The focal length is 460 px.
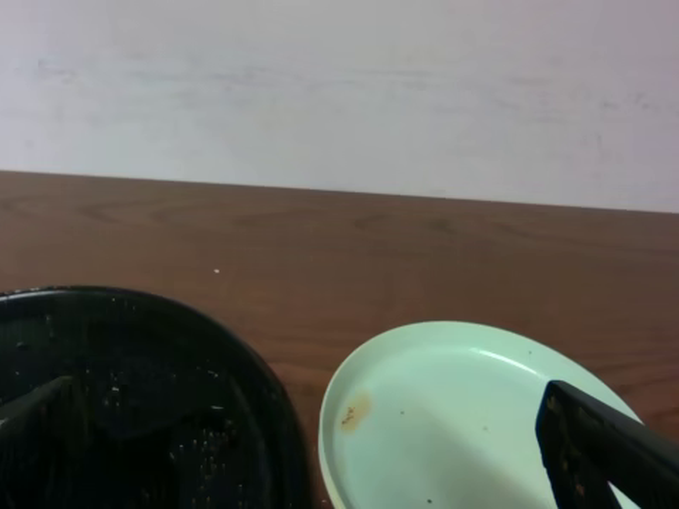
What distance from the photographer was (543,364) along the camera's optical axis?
0.317m

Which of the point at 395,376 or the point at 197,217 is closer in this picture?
the point at 395,376

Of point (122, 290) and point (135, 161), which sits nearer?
point (122, 290)

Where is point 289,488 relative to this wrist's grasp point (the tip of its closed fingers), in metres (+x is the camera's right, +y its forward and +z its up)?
(-0.021, 0.158, -0.095)

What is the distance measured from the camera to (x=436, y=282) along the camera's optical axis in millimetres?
456

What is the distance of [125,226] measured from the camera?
1.685 ft

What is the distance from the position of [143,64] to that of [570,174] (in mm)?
557

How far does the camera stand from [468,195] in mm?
627

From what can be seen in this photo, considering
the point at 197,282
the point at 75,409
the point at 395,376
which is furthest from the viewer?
the point at 197,282

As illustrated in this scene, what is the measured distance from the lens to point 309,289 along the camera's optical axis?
1.418 ft

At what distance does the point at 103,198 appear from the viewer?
1.884 ft

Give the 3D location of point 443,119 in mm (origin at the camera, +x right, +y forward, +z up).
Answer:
(127, 576, 167)

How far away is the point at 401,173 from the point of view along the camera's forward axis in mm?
614

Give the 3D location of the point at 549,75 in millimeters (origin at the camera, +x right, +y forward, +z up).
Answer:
(243, 549, 208)

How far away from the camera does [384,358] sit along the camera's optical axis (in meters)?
0.311

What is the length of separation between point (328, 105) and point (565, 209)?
342mm

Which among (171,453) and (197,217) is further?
(197,217)

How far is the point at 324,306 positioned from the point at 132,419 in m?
0.183

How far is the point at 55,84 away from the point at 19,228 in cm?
20.3

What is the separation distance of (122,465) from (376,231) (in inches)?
14.26

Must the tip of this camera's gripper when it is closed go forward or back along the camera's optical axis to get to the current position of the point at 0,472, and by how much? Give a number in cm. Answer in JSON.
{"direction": "back", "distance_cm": 2.8}

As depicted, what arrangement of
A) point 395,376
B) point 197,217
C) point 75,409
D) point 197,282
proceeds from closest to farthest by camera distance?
1. point 75,409
2. point 395,376
3. point 197,282
4. point 197,217

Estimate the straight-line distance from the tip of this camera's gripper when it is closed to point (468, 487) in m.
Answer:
0.212

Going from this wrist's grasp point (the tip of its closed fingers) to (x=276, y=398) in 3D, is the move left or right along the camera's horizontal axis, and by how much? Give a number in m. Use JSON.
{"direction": "left", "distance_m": 0.035}

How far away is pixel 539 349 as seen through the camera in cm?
31.6

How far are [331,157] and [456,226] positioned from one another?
0.182 meters

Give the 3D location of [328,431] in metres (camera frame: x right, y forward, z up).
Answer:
(-0.007, 0.263, -0.101)
